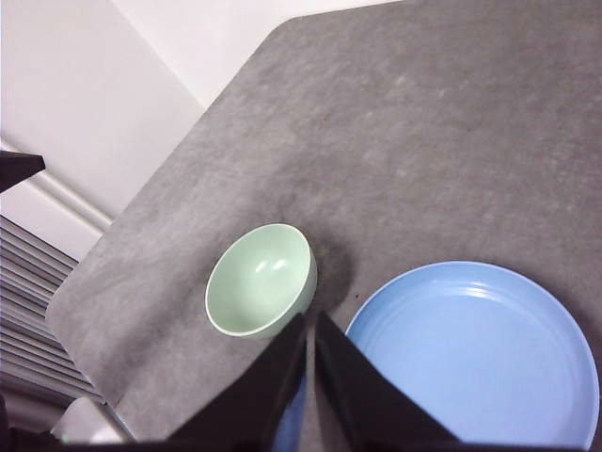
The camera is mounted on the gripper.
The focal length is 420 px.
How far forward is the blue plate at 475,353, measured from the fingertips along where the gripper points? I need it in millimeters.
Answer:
188
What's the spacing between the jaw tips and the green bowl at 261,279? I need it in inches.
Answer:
16.0
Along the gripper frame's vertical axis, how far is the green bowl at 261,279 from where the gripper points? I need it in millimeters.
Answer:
down: 181
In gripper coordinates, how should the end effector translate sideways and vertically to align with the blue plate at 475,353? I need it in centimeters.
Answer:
right: 13.9, down: 15.7
